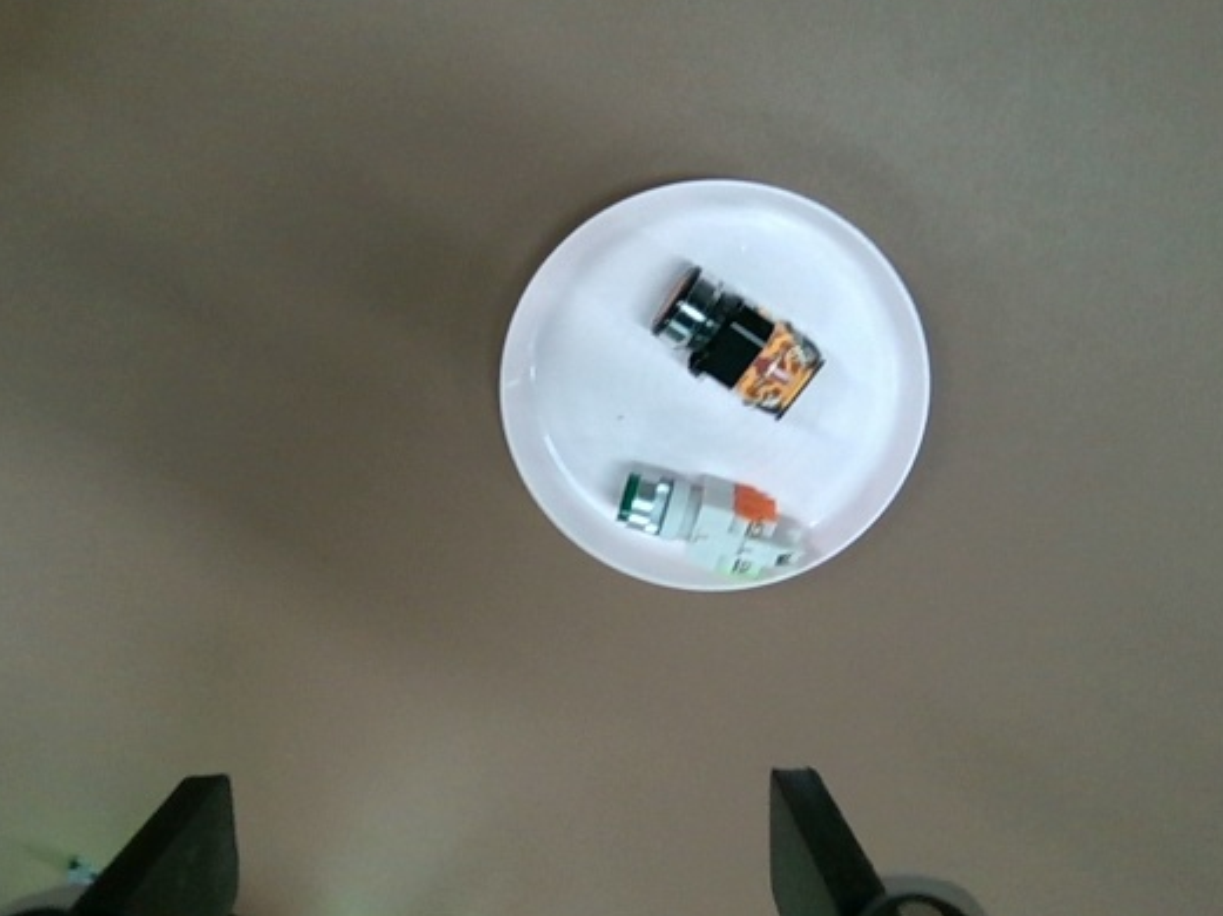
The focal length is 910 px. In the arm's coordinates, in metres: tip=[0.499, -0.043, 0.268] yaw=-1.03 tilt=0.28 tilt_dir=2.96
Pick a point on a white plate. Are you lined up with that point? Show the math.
White plate: pixel (599, 400)
Where the gripper would land: (641, 400)
Error right in the image: about -0.019 m
Error up in the image: about -0.001 m
Image right, in the arm's axes = (cos(yaw), sin(yaw)) = (cos(-1.03), sin(-1.03)) = (0.515, -0.857)
Image up, in the arm's axes = (-sin(yaw), cos(yaw)) = (0.857, 0.515)
Move = error right * image right + error up * image up = -0.019 * (0.515, -0.857) + (-0.001) * (0.857, 0.515) = (-0.011, 0.016) m
Goal = tip + move = (0.499, -0.043) + (-0.011, 0.016) = (0.488, -0.027) m
Length of the move = sqrt((-0.011)^2 + 0.016^2) = 0.019 m
Lined up (within 0.02 m)? 0.019 < 0.02, so yes
